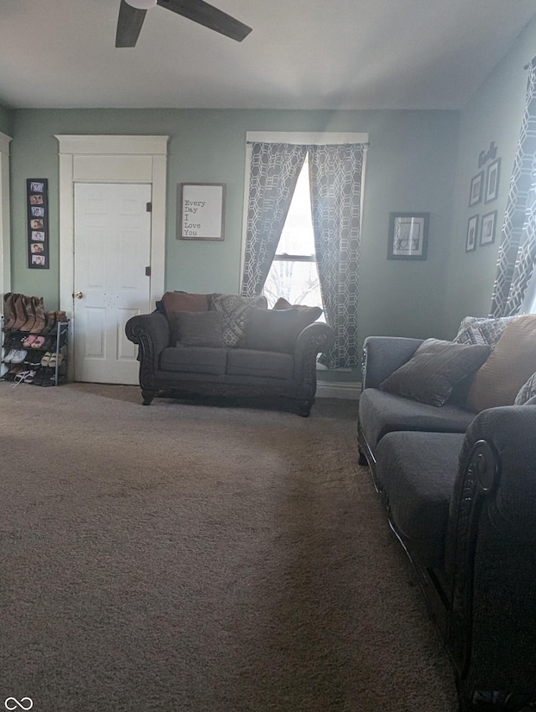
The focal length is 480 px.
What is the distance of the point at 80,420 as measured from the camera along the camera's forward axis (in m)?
3.32

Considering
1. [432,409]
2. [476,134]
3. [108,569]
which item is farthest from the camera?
[476,134]

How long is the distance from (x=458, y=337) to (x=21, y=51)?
12.2 ft

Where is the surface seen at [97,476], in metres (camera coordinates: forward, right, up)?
(2.29, -0.82, -0.58)

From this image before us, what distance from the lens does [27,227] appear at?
4770 mm

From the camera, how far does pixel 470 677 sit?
948 millimetres

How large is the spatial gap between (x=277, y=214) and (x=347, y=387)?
5.83ft

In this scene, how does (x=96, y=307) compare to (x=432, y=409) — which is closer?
(x=432, y=409)

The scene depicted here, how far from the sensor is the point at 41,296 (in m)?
4.80

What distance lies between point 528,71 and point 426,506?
2870 mm

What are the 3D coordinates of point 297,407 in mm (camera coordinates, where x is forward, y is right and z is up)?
(3775, 235, -407)

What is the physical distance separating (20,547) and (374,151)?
4.19 m

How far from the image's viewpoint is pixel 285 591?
1.44m

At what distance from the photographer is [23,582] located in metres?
1.43

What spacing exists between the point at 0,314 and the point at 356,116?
393cm

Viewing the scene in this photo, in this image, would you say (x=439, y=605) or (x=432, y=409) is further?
(x=432, y=409)

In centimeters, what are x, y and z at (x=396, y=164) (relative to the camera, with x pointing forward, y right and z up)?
(440, 118, 176)

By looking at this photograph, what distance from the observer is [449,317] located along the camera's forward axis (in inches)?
168

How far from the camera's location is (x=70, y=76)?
13.0 ft

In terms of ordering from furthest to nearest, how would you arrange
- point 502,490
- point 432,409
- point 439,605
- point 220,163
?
point 220,163
point 432,409
point 439,605
point 502,490

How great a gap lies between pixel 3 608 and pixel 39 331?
12.0ft

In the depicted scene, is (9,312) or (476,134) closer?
(476,134)

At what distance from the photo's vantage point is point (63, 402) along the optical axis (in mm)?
3868
